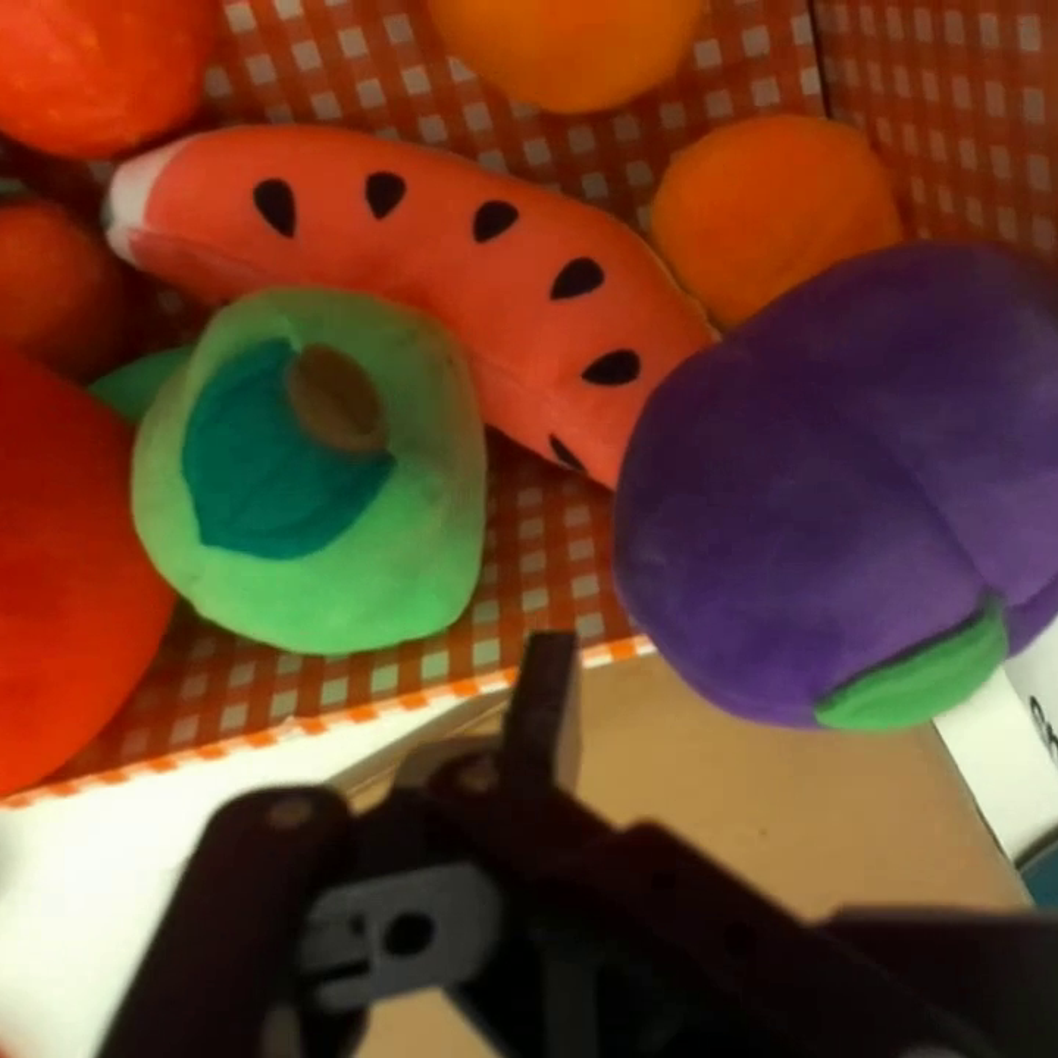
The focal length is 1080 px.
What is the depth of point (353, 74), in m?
0.237
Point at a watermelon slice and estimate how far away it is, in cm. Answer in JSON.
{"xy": [418, 241], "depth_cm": 21.3}
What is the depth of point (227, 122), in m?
0.240
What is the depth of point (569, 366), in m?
0.211
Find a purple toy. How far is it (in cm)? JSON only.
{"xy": [860, 470], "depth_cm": 14.4}
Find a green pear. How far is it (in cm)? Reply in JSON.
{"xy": [309, 470], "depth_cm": 15.7}
